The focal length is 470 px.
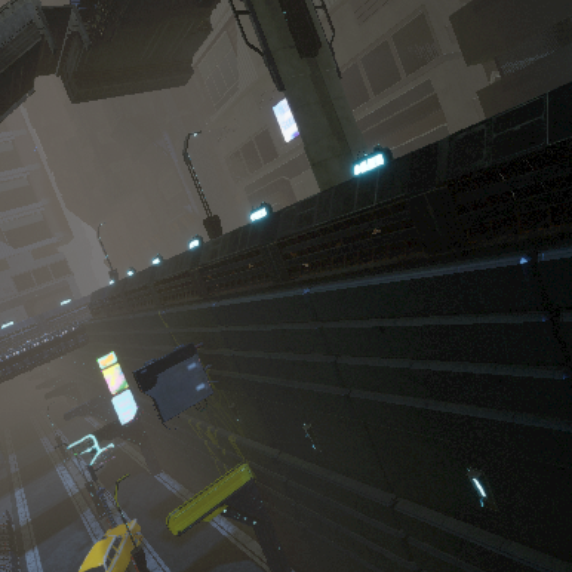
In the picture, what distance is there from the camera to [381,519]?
529 inches

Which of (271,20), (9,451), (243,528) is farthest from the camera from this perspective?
(9,451)

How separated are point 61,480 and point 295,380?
3769cm

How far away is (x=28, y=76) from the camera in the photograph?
19.3 meters

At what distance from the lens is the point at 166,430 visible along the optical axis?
99.8ft

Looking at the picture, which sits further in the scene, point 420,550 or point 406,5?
point 406,5

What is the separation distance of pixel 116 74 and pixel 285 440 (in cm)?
1775

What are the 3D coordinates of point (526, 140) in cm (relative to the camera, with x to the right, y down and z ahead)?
(366, -223, 691)

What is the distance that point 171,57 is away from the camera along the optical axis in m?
22.3

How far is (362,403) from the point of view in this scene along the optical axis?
39.2ft

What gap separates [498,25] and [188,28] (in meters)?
12.8

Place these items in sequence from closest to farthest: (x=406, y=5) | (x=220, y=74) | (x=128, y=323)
(x=406, y=5) < (x=128, y=323) < (x=220, y=74)

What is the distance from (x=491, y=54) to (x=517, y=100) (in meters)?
2.01

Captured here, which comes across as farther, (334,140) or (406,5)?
(406,5)

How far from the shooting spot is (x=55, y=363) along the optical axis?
76.8m

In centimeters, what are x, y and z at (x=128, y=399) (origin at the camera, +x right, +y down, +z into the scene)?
(-1061, 750, 3327)

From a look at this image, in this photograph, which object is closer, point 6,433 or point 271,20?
point 271,20

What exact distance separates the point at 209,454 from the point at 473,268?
2014 cm

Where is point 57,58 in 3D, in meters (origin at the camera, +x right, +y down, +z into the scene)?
(-10.11, -10.09, 20.43)

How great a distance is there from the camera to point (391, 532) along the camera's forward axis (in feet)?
43.7

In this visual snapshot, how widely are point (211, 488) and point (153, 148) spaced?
3963 centimetres

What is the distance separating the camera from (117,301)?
31.7 metres

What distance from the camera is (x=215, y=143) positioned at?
49304 mm
